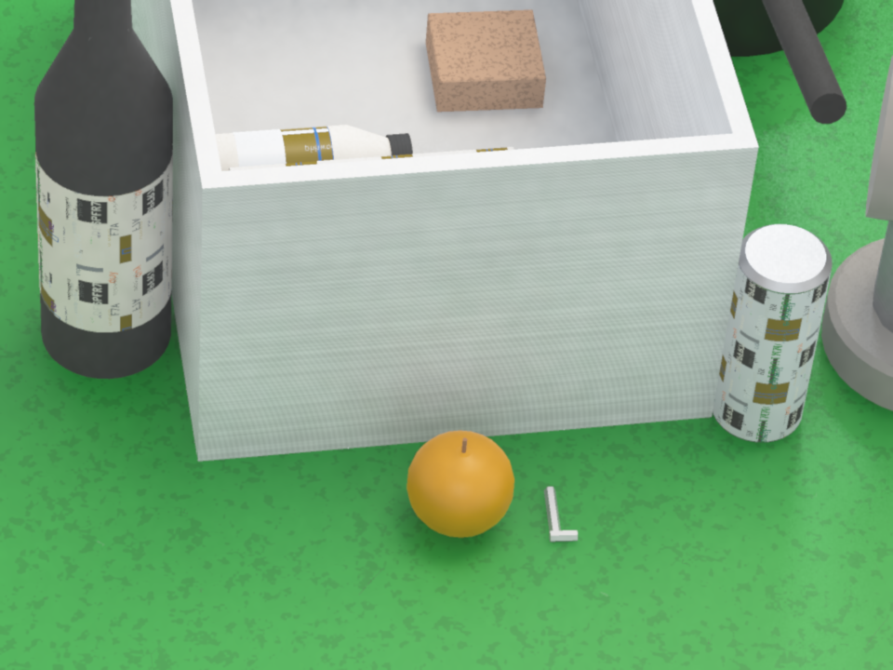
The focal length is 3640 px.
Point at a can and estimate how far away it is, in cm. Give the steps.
Position in the image: (772, 332)
Edge pixels: (727, 325), (816, 341)
Size in the image = √((816 - 727)² + (341 - 325)²) = 90 px
Physical size ≈ 5.1 cm
Distance = focal length × physical size / size in the image = 3640 × 5.1 / 90 = 206.3 cm
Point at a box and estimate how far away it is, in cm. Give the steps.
Position in the image: (485, 60)
Edge pixels: (429, 62), (541, 58)
Size in the image = √((541 - 429)² + (62 - 58)²) = 112 px
Physical size ≈ 7.0 cm
Distance = focal length × physical size / size in the image = 3640 × 7.0 / 112 = 227.5 cm
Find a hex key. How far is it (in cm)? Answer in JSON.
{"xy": [555, 520], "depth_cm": 205.1}
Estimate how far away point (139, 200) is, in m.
2.011
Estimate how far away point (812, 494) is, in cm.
208.3
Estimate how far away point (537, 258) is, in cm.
199.3
